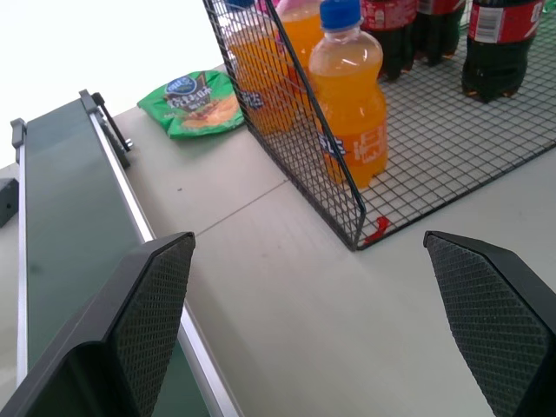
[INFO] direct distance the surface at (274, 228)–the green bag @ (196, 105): 11.3 in
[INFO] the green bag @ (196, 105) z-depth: 20.2 in
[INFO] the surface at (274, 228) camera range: 12.6 in
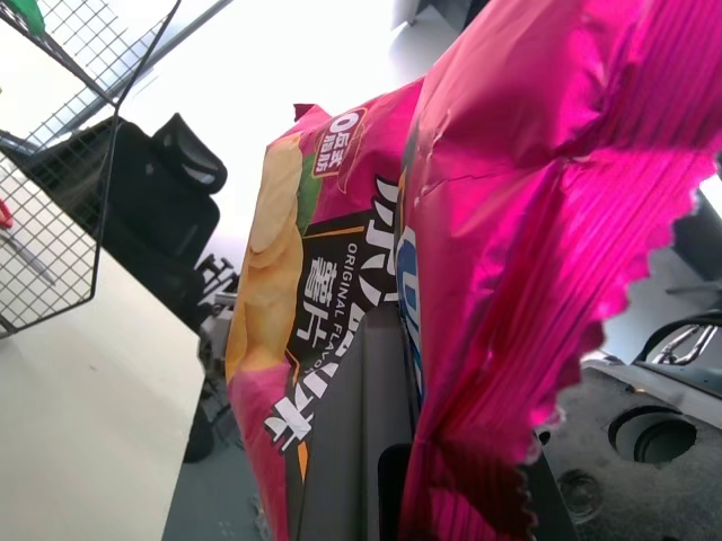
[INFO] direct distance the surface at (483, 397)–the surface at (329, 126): 4.3 in
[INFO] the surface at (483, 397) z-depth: 2.5 in
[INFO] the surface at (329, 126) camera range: 5.7 in
